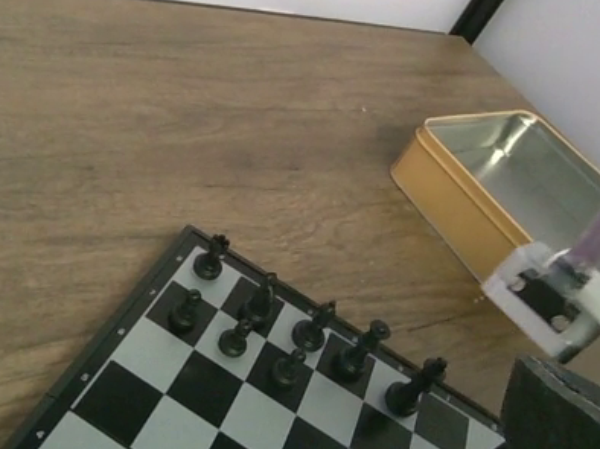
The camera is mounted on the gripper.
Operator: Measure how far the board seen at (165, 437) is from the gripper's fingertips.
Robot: 204 millimeters
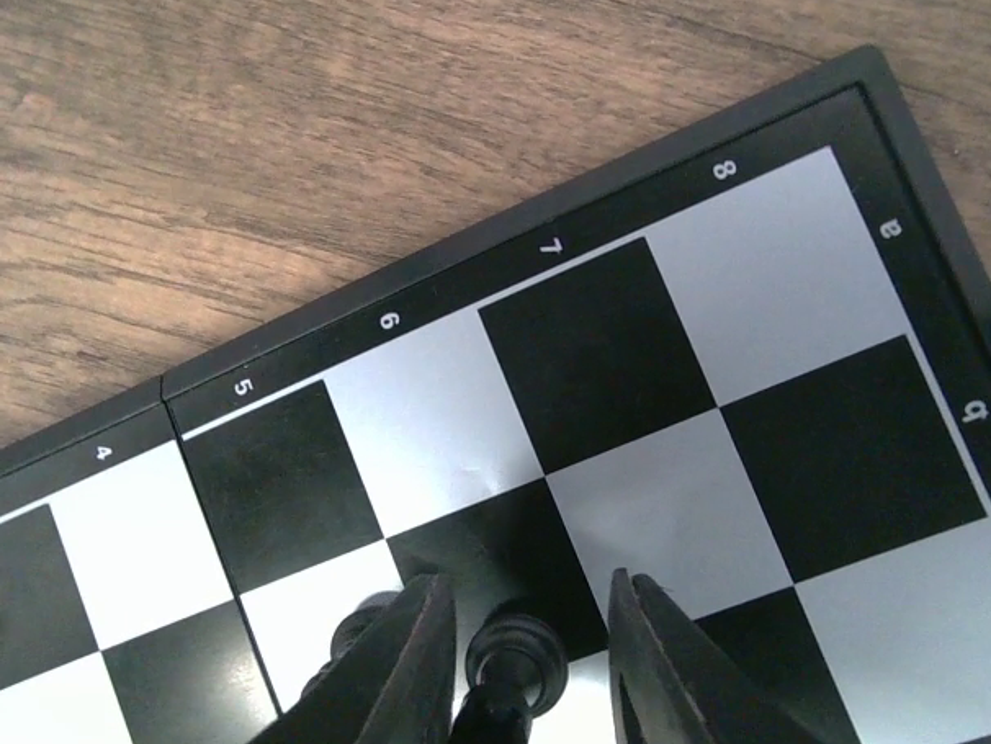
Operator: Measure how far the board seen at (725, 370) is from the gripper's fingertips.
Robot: 50 millimeters
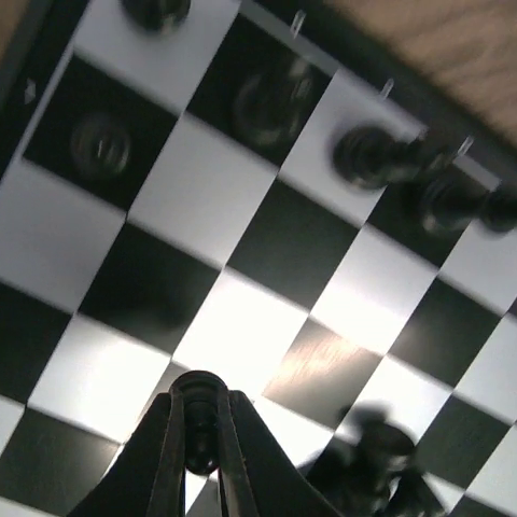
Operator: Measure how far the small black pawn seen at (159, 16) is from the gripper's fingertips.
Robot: 95 millimeters
